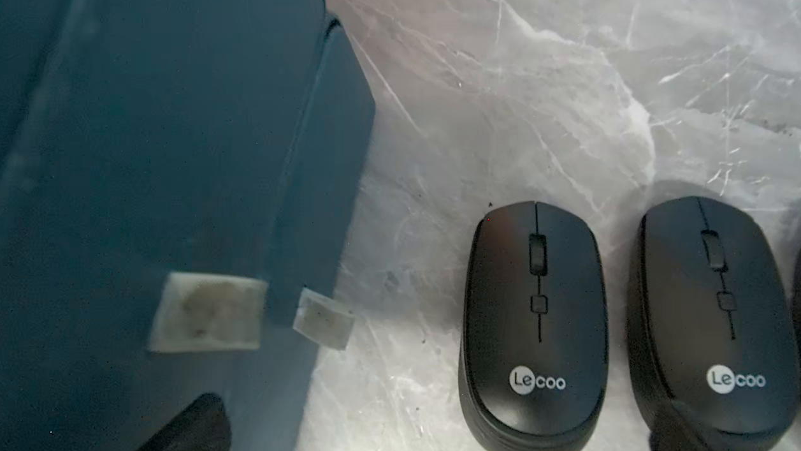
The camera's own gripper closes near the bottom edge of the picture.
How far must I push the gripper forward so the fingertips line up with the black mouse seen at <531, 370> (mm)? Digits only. 55
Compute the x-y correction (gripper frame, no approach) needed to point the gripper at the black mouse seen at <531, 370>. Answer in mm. 32 to the right and 45 down
